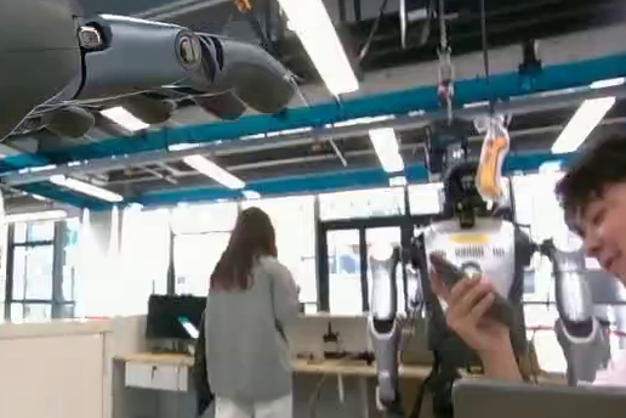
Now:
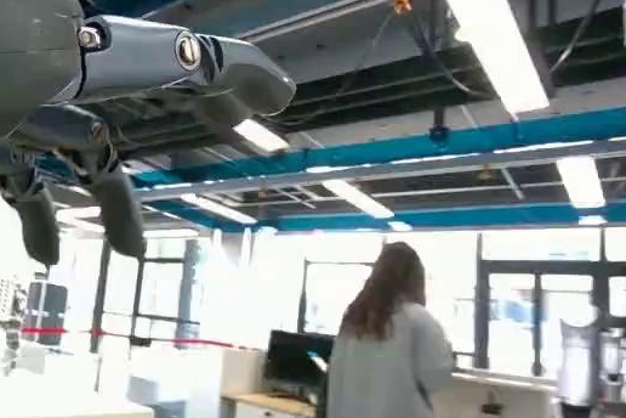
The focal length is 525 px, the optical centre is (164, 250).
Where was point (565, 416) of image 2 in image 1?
[377, 328]
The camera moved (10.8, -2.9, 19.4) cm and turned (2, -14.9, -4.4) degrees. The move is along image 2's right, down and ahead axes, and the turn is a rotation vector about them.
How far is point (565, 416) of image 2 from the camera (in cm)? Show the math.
In image 1: (377, 328)
Lens distortion: small
Corrected for the turn = (377, 328) rotated by (-2, 14.9, 4.4) degrees = (552, 386)
Shift in y = 386 - 416 = -30 px
Pixels from centre = 386 - 250 = 136 px
Depth = (focal length * move down - pixels from centre * move ahead) / shift = (525 * (-2.9) - 136 * 19.4) / (-30) = (-1522.5 - 2638.4) / (-30) = -4160.9 / (-30) = 138.7 cm
